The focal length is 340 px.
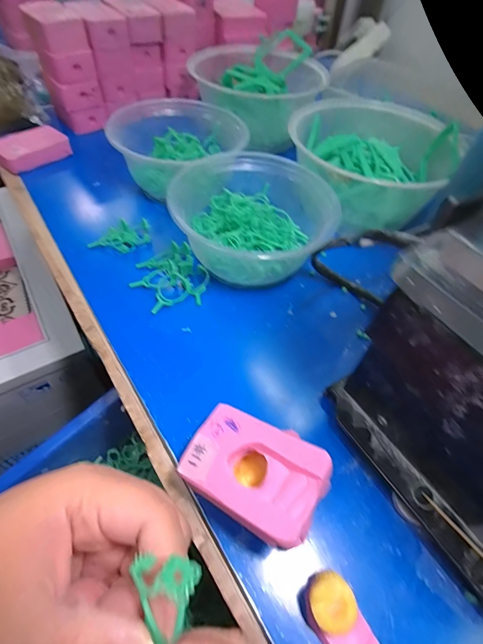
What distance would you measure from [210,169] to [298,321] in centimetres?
15.4

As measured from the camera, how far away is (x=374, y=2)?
0.626m

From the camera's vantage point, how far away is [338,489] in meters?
0.203

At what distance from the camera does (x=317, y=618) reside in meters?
0.155

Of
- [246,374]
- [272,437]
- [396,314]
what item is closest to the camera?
[396,314]

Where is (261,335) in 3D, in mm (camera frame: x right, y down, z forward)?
(16, 10, 271)

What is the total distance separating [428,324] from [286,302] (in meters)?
0.152

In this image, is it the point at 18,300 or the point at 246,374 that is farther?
the point at 18,300

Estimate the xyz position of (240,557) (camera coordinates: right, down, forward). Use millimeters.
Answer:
(0, 125, 182)

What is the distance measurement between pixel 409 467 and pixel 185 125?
40.3 cm

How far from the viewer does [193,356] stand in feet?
0.875

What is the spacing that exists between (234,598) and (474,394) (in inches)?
5.97

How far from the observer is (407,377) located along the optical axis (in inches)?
6.82

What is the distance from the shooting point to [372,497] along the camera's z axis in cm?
20.3

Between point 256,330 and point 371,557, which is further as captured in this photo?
point 256,330

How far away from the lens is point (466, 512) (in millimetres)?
180

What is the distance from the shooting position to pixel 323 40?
0.677m

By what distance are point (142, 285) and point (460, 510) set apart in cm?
25.9

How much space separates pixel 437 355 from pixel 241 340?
0.147m

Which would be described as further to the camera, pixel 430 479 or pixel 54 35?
pixel 54 35

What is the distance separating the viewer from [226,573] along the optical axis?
0.180 m

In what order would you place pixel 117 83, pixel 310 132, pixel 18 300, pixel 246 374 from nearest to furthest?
pixel 246 374, pixel 310 132, pixel 117 83, pixel 18 300

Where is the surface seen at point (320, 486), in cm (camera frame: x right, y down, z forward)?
(3.7, 7.7, 16.0)
